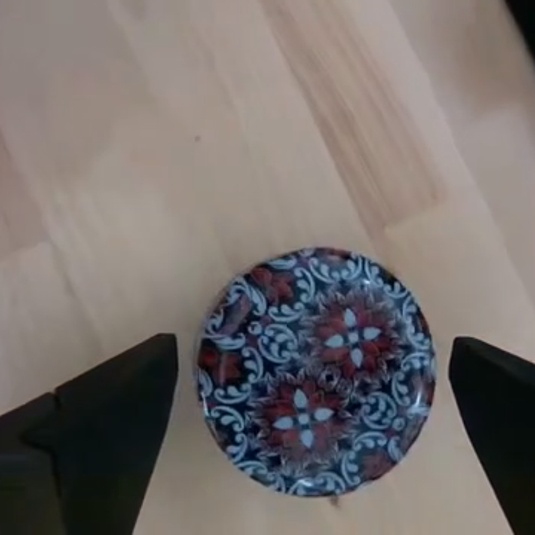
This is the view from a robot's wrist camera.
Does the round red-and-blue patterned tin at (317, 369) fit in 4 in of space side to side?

yep

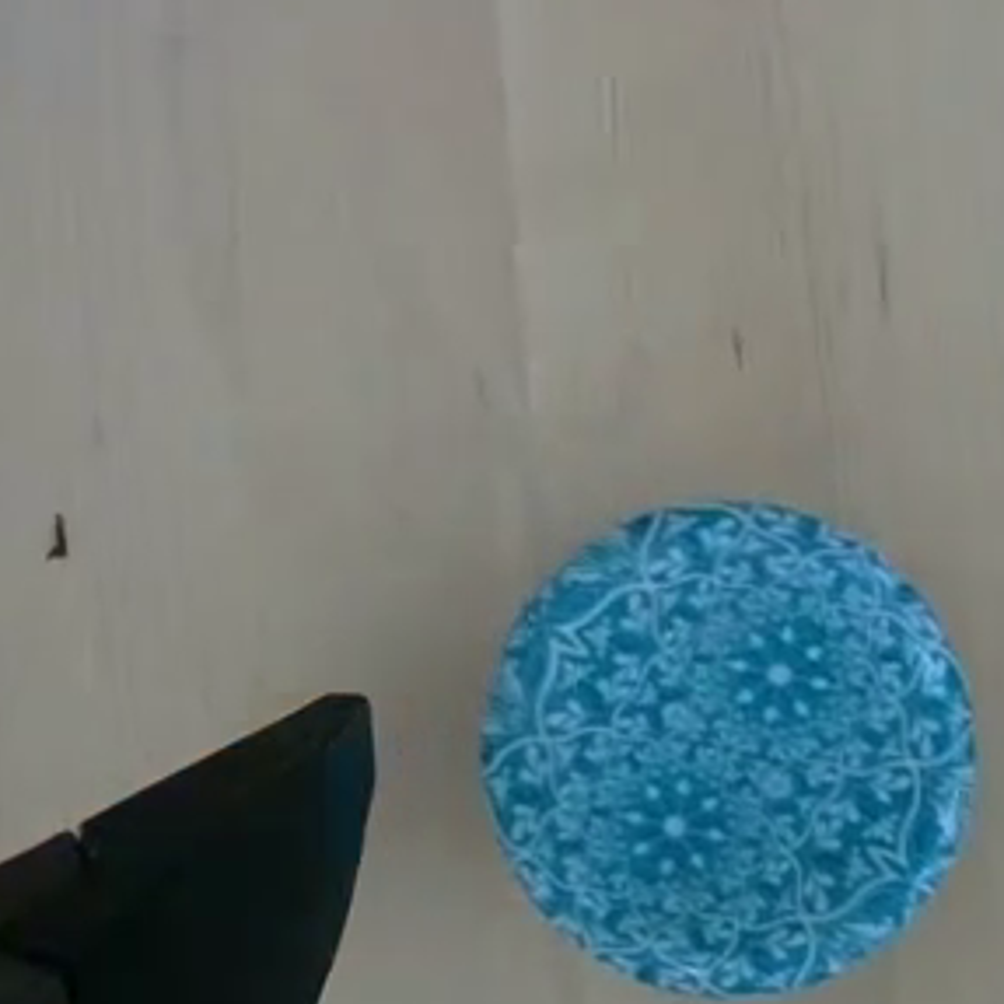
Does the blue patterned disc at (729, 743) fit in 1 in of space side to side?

nope

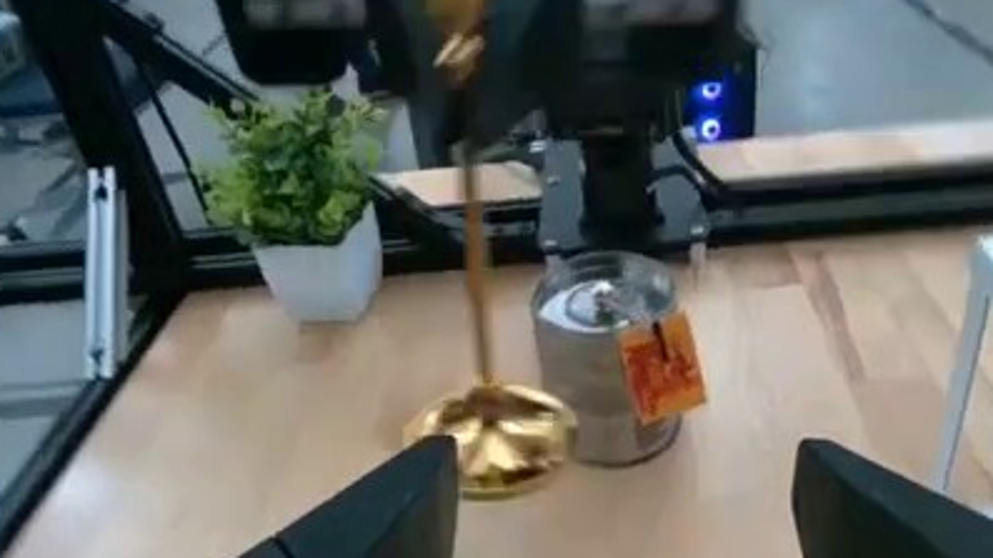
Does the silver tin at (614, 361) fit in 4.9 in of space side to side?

yep

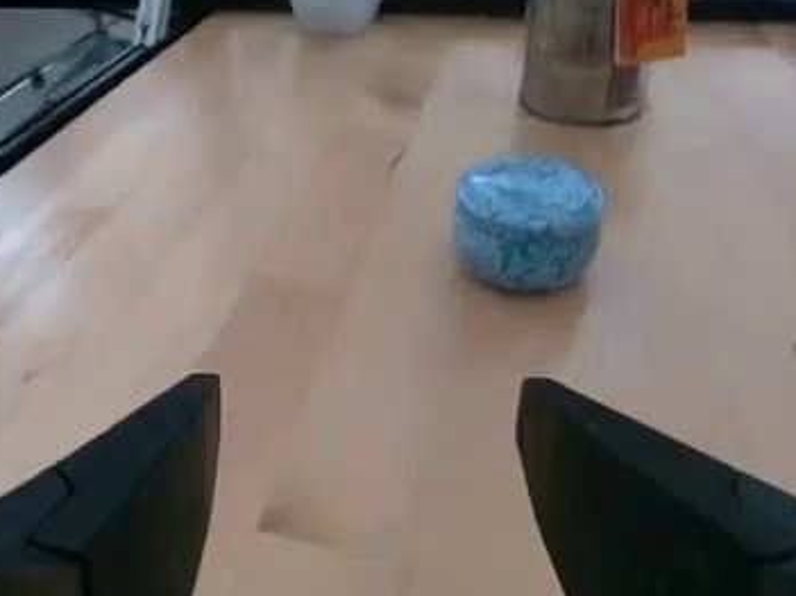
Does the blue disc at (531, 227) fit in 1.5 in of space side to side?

nope

